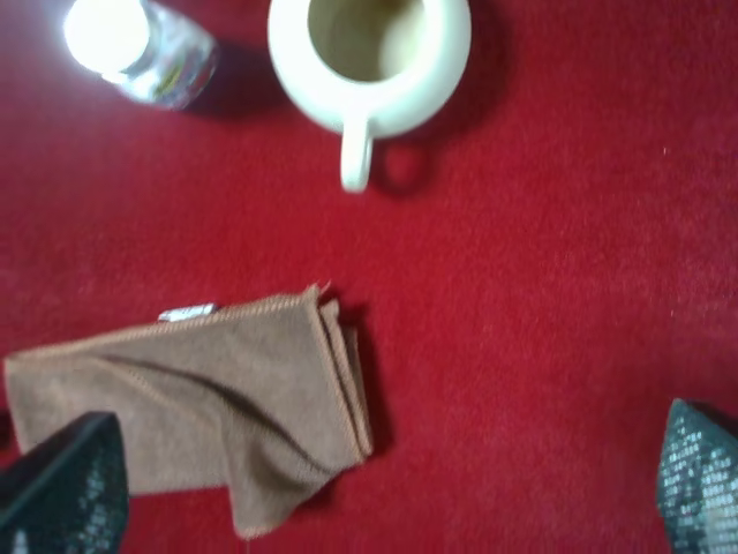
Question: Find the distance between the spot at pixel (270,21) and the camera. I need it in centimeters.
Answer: 29.7 centimeters

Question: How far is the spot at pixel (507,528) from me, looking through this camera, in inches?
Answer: 14.8 inches

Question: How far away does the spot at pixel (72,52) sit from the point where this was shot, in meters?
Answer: 0.350 meters

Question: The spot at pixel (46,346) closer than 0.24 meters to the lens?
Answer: no

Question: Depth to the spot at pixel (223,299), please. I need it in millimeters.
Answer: 365 millimeters

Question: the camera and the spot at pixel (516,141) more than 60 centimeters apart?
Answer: no

